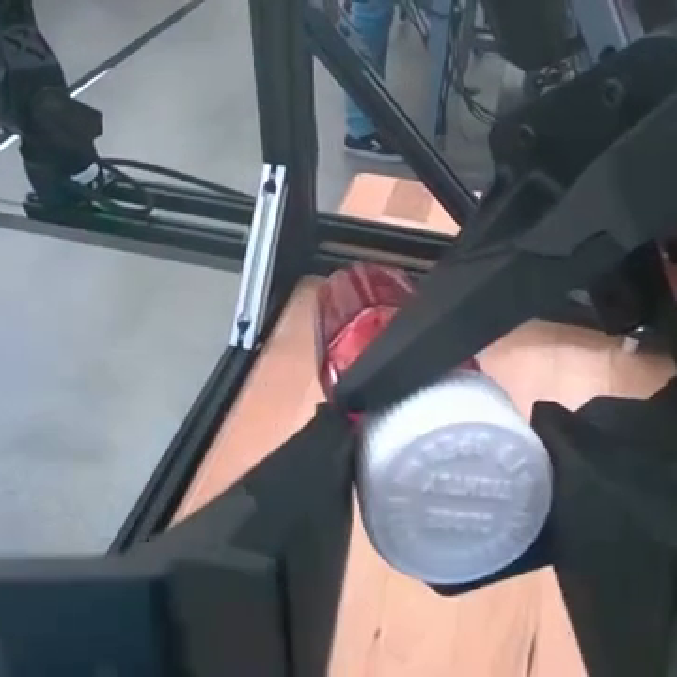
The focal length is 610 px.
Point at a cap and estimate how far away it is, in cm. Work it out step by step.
Position in the image: (456, 493)
Edge pixels: (365, 530), (538, 438)
Apparent span = √((538 − 365)² + (530 − 438)²) = 196 px
Physical span ≈ 2.9 cm
Depth = focal length × physical span / apparent span = 610 × 2.9 / 196 = 9.0 cm
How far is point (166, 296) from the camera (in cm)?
171.4
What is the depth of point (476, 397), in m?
0.092
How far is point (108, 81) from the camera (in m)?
2.578
